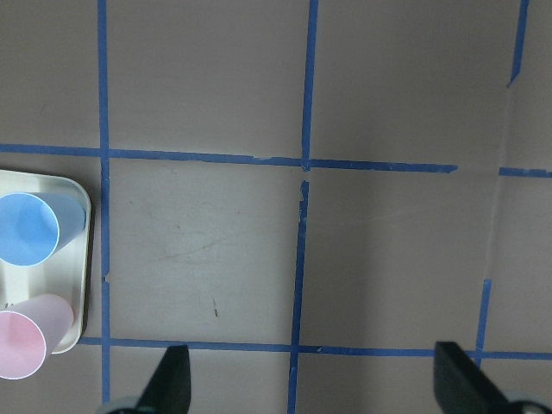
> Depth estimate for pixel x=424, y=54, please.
Roughly 468mm.
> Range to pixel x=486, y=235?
It's roughly 499mm from the lens.
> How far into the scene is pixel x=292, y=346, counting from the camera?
I'd say 512mm.
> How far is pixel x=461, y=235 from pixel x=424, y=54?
I get 224mm.
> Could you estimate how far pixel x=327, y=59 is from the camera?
I'd say 466mm.
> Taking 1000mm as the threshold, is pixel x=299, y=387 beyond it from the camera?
Nope
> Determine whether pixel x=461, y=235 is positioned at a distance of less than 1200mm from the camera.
Yep
